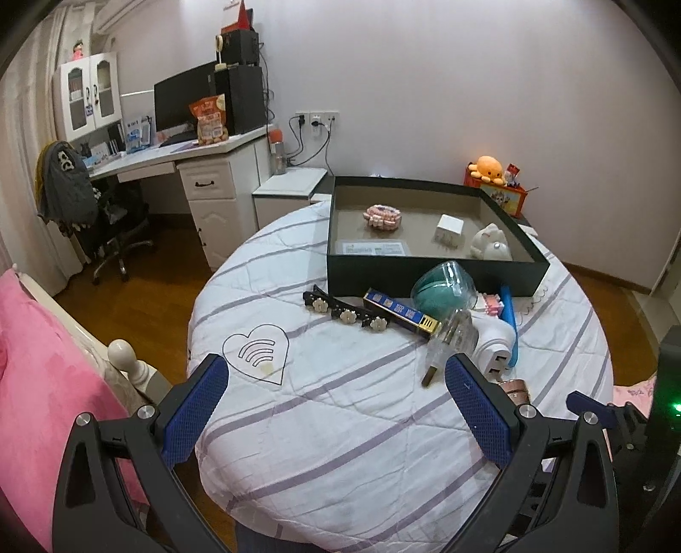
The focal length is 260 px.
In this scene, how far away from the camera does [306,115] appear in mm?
1250

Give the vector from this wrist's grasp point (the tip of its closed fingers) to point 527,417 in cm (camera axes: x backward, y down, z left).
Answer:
(7.3, 0.8, -6.1)

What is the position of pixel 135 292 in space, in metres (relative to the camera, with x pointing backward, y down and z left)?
(-1.296, 0.075, 1.233)

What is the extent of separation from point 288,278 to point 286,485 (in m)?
0.222

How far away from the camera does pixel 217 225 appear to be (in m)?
1.204

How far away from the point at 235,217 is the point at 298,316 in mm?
1051

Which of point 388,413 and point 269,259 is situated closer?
point 388,413

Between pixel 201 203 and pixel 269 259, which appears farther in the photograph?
pixel 201 203

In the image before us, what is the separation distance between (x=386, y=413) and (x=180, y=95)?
70.19 inches

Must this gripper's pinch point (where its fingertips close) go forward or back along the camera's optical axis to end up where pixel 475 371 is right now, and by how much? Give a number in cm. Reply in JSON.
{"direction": "back", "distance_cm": 4.3}

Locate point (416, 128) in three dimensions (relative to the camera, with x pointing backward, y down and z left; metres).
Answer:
(-1.189, -0.814, -0.440)

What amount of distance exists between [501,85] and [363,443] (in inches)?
63.29

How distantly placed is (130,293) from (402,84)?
6.488 ft

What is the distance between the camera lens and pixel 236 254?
351mm

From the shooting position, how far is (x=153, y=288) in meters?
1.328

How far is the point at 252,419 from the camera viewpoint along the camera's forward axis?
0.181 m

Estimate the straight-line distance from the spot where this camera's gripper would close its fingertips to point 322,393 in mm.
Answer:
90

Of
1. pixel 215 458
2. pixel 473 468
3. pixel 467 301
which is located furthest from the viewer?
pixel 467 301

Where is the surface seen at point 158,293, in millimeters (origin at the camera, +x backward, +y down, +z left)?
(-1294, 78, 1026)

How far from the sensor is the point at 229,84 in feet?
2.916

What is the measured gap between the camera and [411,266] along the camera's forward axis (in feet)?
0.837

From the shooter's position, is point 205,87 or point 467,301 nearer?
point 467,301

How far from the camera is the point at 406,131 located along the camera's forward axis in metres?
1.212

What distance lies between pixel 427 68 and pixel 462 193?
108.5cm

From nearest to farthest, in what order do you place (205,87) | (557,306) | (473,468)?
(473,468) < (557,306) < (205,87)

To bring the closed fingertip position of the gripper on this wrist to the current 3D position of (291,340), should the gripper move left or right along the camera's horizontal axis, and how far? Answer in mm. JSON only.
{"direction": "left", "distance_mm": 40}

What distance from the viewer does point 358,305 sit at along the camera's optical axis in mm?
277
